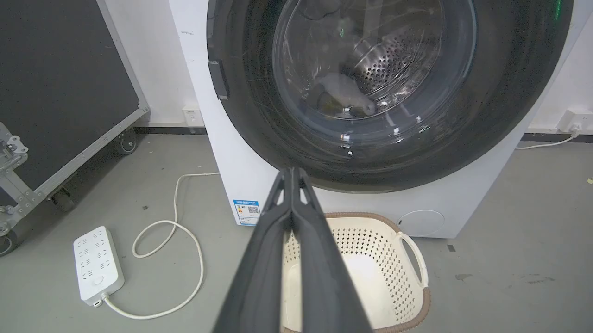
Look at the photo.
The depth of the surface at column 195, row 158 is 101.8 cm.
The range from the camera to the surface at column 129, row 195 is 85.9 cm.
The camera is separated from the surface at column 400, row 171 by 42.9 cm.
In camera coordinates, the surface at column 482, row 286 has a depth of 53.1 cm.
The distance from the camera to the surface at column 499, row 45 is 29.1 cm.
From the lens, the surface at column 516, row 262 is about 56.7 cm away.
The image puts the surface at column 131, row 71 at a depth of 99.5 cm.
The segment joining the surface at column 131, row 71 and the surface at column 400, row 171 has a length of 117.9 cm.
